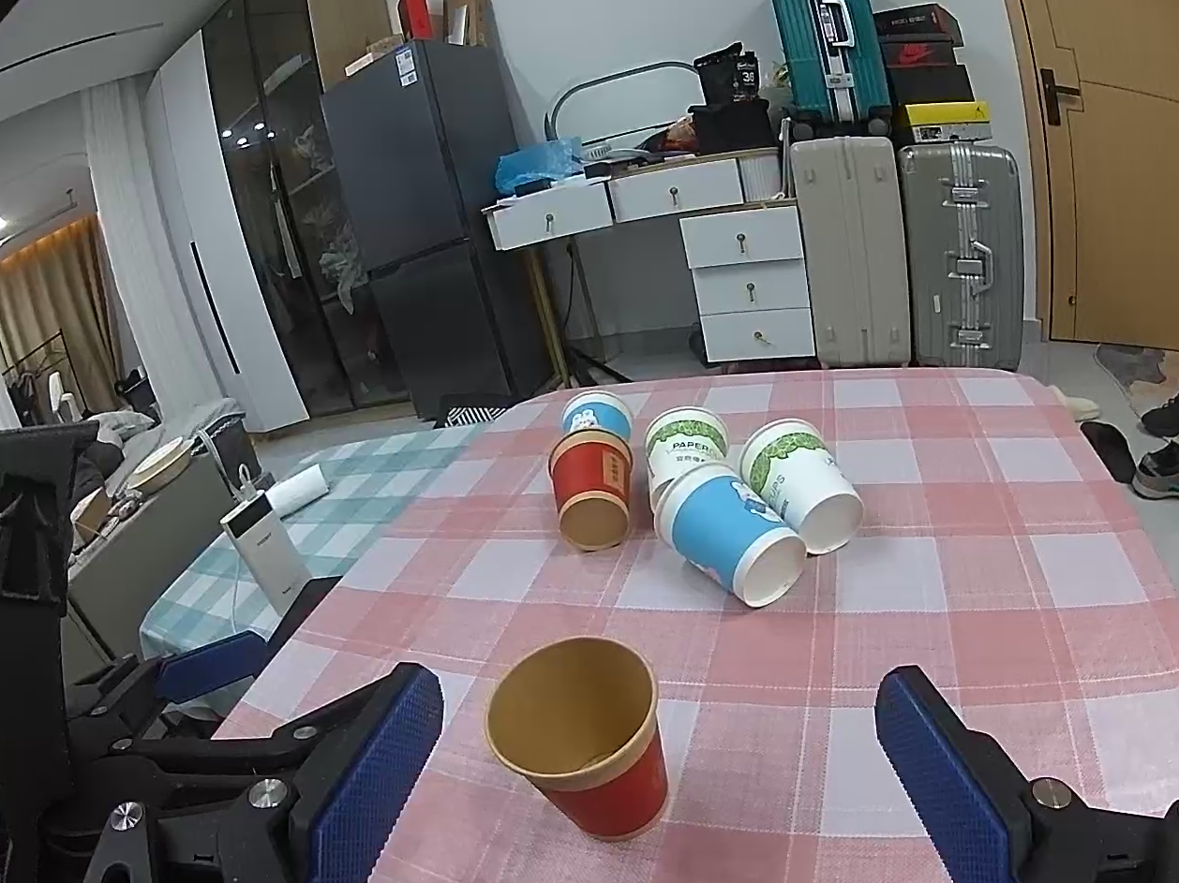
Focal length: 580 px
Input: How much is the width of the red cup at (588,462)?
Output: Approximately 63 mm
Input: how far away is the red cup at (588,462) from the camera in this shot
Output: Approximately 465 mm
